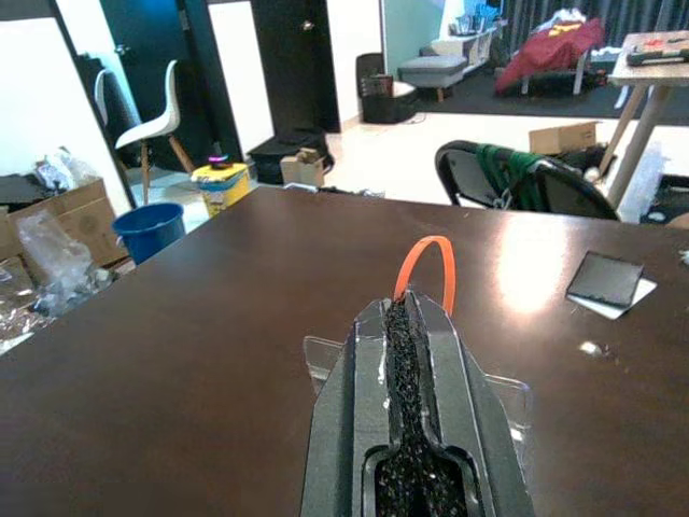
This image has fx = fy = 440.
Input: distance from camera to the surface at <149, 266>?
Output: 26.4 in.
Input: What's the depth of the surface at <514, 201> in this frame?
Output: 32.8 in.
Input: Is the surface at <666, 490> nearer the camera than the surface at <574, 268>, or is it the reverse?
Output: The surface at <666, 490>.
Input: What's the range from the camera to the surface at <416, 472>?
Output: 2.6 in.
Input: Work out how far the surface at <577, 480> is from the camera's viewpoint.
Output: 12.5 in.
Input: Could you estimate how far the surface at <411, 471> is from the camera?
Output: 2.6 in.
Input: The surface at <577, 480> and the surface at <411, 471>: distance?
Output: 12.7 in.
